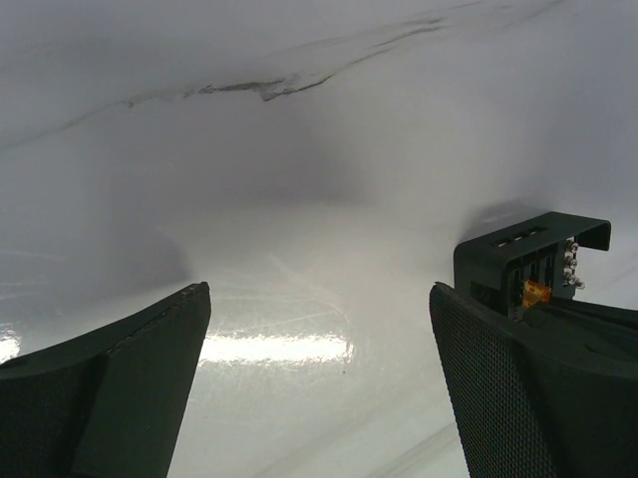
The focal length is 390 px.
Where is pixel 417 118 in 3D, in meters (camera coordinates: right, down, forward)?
(0.047, -0.059, 0.186)

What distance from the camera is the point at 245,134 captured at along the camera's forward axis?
0.506 feet

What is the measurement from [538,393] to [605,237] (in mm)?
207

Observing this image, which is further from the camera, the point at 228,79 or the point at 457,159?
the point at 457,159

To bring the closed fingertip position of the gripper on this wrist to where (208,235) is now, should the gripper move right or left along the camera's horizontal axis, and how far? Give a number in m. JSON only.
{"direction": "left", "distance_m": 0.038}

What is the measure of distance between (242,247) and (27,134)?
0.083 meters

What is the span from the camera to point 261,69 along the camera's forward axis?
150 mm

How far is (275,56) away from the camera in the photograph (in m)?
0.152

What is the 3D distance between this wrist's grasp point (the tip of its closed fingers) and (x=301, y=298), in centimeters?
3.5

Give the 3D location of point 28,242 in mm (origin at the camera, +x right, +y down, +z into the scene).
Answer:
(-99, 1, 132)

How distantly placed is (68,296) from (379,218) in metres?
0.135

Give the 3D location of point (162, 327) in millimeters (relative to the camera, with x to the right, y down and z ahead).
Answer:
(-44, 25, 110)

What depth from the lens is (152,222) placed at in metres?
0.147

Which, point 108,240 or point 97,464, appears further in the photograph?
point 108,240

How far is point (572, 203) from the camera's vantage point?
0.254 m

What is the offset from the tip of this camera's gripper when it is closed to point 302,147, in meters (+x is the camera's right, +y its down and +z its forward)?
(-0.001, -0.057, 0.016)

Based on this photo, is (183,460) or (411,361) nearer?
(183,460)

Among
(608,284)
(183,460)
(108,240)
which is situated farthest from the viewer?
(608,284)

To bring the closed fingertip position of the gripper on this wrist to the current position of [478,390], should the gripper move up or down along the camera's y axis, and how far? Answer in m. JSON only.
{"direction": "down", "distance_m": 0.022}

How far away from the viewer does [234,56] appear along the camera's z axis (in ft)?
0.477

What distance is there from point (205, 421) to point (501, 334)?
0.467 feet

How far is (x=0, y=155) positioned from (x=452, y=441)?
11.34 inches

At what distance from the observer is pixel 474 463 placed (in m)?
0.107

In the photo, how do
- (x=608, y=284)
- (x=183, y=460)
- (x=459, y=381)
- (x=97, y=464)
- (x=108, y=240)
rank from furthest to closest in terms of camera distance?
(x=608, y=284) → (x=183, y=460) → (x=108, y=240) → (x=459, y=381) → (x=97, y=464)

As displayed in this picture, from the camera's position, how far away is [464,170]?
0.207m

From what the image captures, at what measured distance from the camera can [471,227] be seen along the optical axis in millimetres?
220
